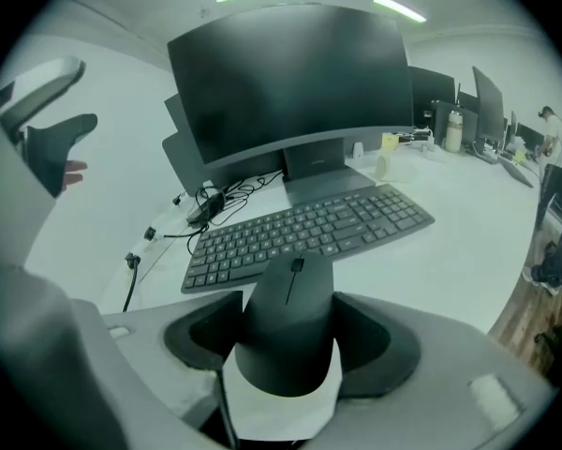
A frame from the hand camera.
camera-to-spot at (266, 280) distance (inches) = 4.2
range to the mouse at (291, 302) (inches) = 3.6
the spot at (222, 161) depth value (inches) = 11.1
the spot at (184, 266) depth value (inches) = 9.4
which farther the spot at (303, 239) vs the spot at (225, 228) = spot at (225, 228)
